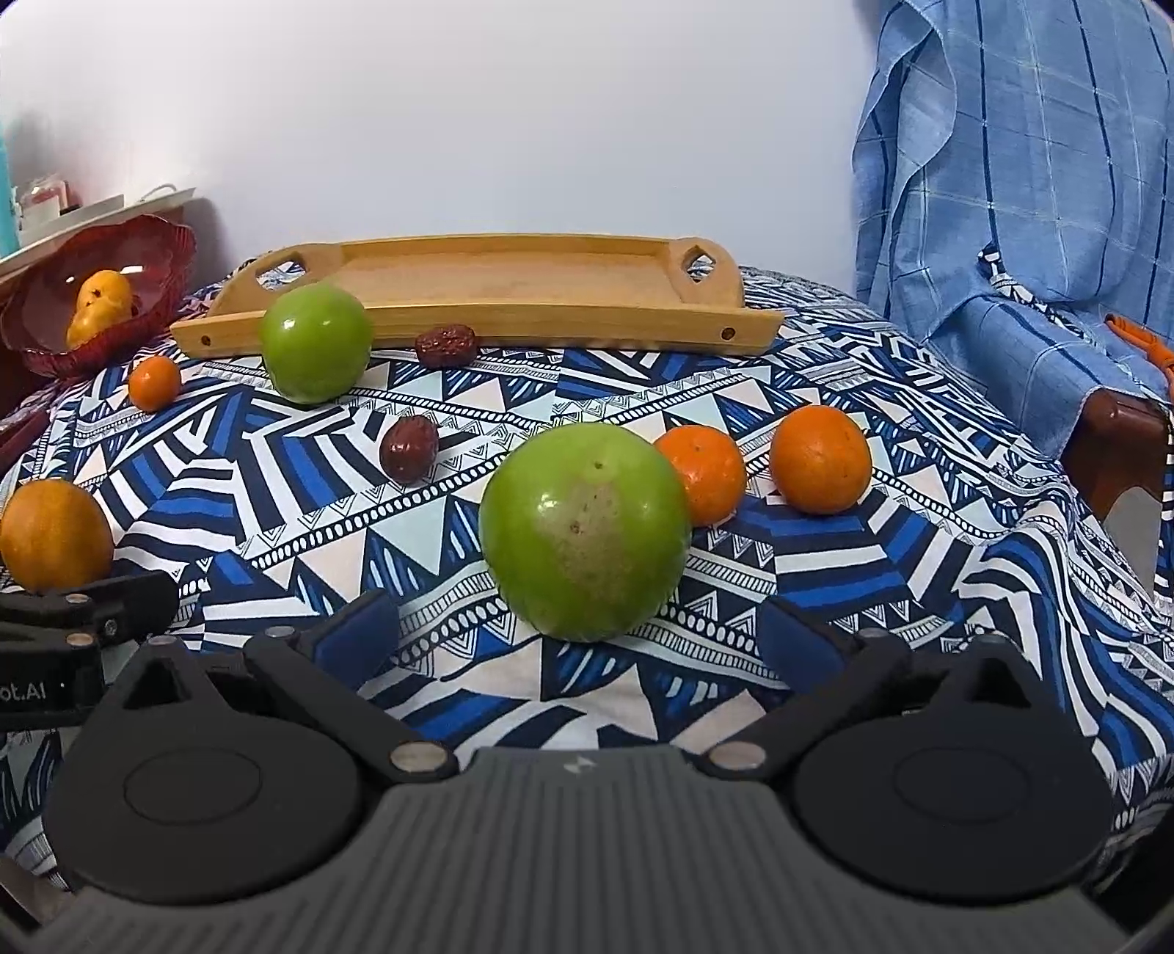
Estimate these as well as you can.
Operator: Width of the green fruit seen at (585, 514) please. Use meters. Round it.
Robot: About 0.05 meters.
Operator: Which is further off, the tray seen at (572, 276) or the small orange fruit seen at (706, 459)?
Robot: The tray.
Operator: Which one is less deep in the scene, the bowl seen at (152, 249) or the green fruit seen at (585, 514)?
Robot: The green fruit.
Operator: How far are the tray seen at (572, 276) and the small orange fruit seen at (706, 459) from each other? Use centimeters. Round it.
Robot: About 28 centimeters.
